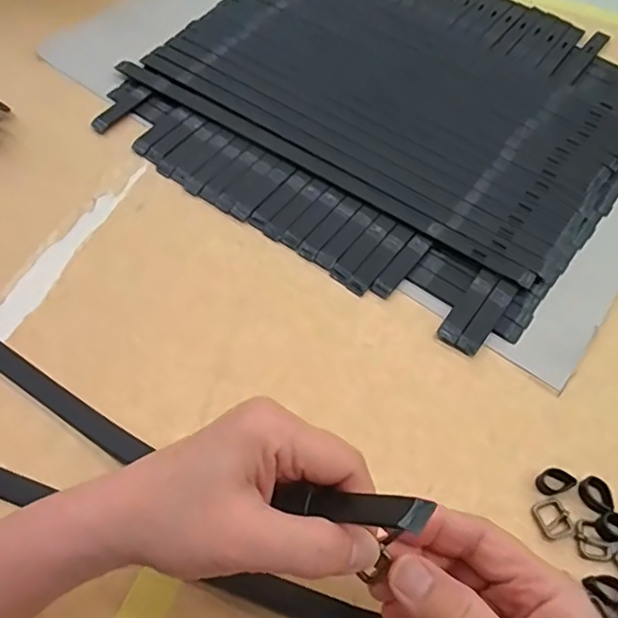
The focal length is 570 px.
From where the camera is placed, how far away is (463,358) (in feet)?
1.310

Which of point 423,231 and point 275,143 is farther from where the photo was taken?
point 275,143

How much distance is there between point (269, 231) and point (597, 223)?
10.70 inches

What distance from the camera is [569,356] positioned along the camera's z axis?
404 mm

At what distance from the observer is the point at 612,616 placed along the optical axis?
0.314 metres

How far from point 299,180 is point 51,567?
1.093 ft

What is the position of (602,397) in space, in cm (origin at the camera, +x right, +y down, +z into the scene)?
(20.1, 6.1, 39.0)

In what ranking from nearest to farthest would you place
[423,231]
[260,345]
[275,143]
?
[260,345] → [423,231] → [275,143]

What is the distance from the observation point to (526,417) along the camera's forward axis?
14.96 inches

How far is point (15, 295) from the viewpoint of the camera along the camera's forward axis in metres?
0.405

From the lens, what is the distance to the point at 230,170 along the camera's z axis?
0.474 metres

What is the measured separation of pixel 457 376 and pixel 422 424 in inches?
1.77

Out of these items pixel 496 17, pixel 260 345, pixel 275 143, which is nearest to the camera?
pixel 260 345

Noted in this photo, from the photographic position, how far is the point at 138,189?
0.465 metres

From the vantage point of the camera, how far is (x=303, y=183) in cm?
47.0

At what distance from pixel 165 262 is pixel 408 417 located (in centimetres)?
20.9

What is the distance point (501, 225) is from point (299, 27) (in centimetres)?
30.1

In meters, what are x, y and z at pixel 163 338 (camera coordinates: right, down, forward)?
(-0.100, 0.020, 0.391)

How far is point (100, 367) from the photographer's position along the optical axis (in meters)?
0.378

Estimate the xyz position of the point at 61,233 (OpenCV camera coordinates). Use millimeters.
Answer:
(-190, -58, 438)

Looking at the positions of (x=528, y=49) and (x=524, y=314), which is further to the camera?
(x=528, y=49)

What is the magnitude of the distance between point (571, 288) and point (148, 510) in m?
0.348

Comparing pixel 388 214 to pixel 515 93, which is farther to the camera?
pixel 515 93
